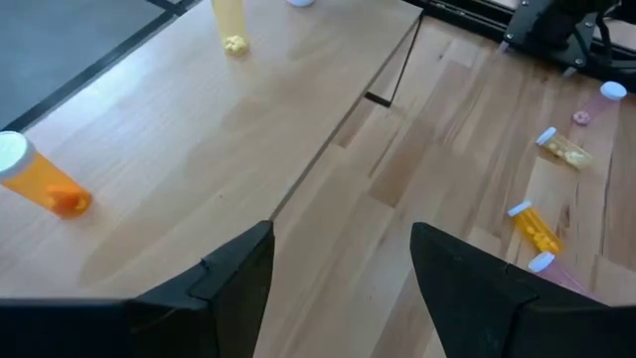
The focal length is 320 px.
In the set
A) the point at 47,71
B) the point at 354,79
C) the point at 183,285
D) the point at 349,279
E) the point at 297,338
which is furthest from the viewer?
the point at 47,71

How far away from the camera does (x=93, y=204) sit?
209 mm

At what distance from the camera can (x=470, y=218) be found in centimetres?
38.0

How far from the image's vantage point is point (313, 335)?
12.25 inches

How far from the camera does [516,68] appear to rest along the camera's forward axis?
512 mm

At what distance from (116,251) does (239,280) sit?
0.164 metres

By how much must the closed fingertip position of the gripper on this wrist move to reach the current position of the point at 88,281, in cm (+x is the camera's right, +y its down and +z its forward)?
(-14.6, 4.0, 7.7)

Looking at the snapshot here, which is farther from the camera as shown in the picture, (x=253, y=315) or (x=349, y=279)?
(x=349, y=279)

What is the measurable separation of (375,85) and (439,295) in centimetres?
43.5

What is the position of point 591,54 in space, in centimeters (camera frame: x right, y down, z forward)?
(41.9, -19.7, 49.1)

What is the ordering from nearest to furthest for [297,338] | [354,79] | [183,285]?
[183,285] → [354,79] → [297,338]

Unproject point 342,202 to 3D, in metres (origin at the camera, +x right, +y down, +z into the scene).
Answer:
(0.026, 0.024, 0.384)

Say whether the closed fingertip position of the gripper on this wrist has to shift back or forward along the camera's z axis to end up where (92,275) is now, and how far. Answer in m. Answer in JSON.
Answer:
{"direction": "forward", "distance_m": 0.078}

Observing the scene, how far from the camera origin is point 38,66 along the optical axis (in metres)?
1.615

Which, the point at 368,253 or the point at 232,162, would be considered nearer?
the point at 232,162

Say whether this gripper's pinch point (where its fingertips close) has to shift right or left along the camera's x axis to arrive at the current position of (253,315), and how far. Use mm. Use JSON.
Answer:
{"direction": "left", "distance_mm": 27}

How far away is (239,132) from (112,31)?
80.18 inches

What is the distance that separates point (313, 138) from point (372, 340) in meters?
0.206

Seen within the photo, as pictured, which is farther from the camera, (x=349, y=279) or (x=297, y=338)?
(x=349, y=279)

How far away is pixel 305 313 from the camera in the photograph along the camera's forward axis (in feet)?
1.051

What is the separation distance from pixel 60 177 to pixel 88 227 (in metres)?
0.034

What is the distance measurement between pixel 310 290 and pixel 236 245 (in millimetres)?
265

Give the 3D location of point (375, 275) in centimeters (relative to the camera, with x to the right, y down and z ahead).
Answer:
(5.9, 10.0, 34.2)

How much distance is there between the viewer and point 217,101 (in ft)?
0.856

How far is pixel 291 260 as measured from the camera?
34.7 centimetres

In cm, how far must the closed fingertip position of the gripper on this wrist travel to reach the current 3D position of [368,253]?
25.6

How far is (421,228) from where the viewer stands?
0.099 metres
